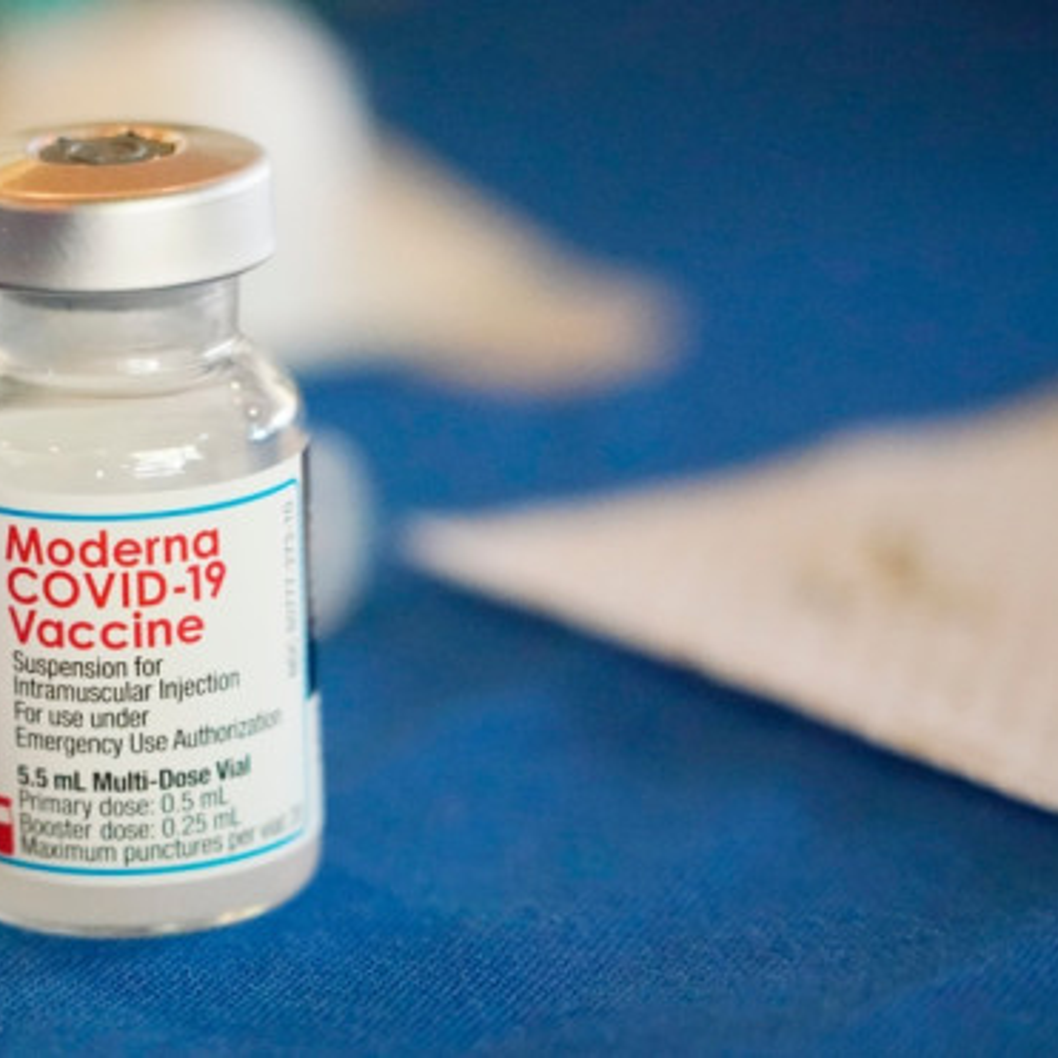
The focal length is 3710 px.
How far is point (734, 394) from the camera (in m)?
0.342
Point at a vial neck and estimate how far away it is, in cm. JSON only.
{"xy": [115, 329], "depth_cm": 23.6}
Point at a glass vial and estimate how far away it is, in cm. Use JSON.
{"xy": [118, 546], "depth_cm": 23.4}
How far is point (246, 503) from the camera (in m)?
0.236
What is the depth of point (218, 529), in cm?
23.5
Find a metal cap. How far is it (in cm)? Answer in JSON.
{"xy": [106, 206], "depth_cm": 22.7}
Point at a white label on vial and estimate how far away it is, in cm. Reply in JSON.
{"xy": [124, 674], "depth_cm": 23.7}
